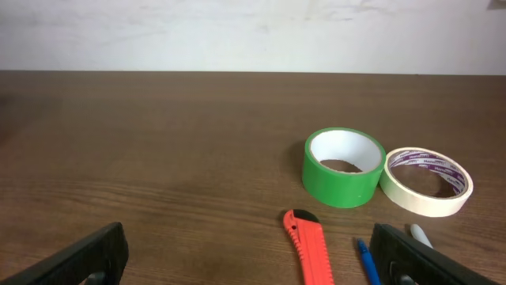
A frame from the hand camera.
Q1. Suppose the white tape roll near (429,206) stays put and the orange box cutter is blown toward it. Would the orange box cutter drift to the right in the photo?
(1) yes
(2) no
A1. (1) yes

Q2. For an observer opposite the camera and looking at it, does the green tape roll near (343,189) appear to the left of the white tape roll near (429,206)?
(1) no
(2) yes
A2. (1) no

